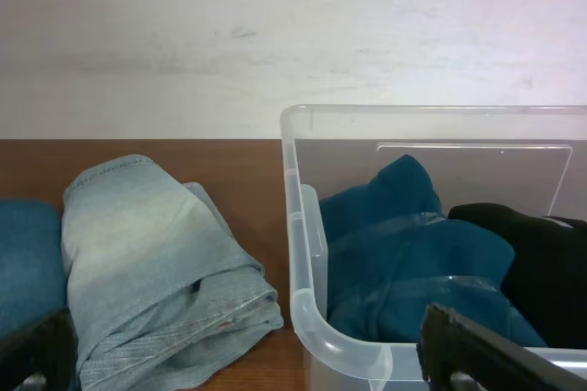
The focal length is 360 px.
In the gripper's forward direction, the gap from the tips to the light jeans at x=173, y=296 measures 5.2in.
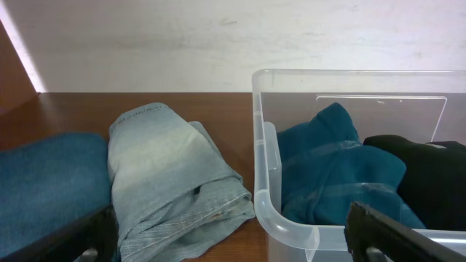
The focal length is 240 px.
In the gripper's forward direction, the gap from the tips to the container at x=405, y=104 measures 10.6in.
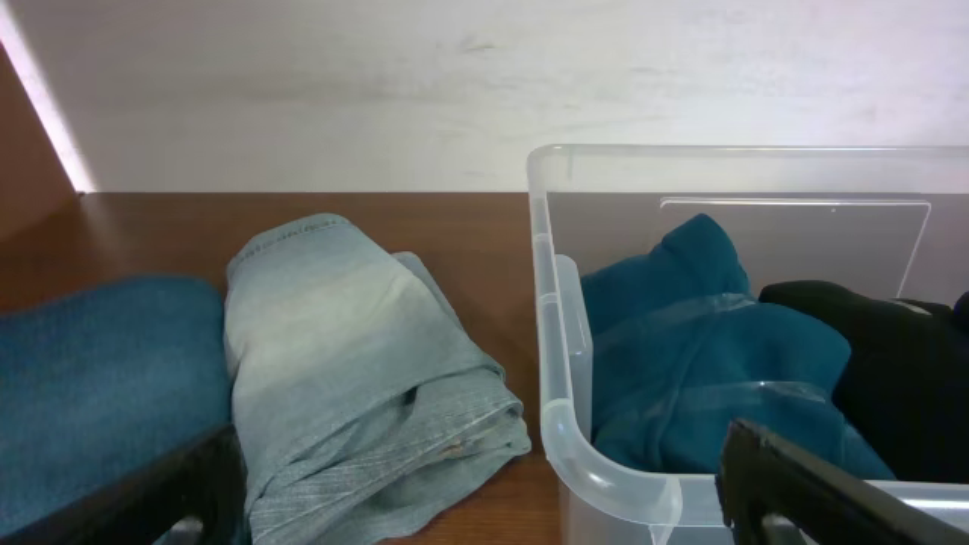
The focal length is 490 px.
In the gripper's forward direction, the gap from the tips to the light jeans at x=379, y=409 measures 5.2in.
